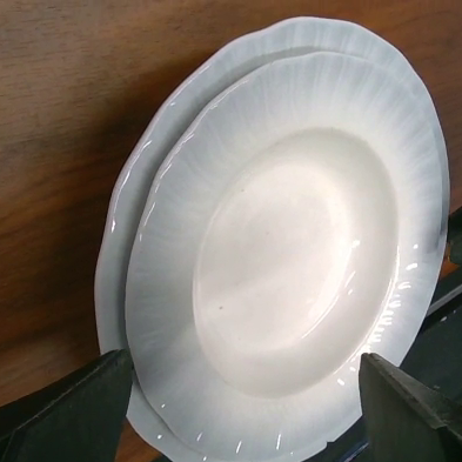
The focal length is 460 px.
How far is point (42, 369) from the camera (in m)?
0.184
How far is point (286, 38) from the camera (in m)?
0.162
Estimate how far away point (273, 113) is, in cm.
16.5
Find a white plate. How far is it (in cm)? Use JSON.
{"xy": [289, 246], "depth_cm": 22.5}
